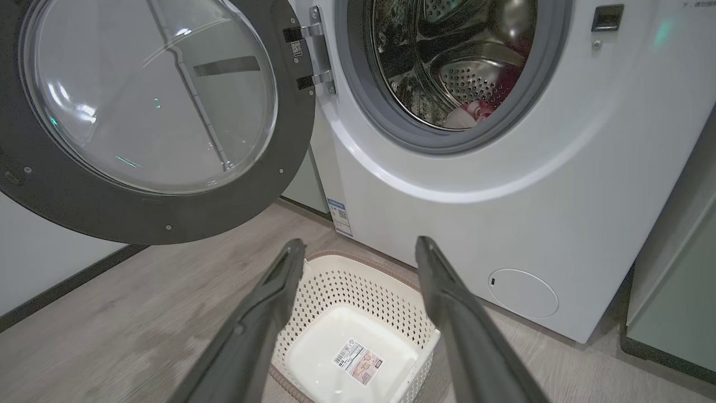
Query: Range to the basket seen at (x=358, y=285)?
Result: approx. 546 mm
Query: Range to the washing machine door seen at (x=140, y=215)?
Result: approx. 396 mm
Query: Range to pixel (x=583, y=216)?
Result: approx. 327 mm
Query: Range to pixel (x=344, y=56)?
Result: approx. 460 mm
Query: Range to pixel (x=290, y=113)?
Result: approx. 482 mm
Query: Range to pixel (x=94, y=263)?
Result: approx. 881 mm
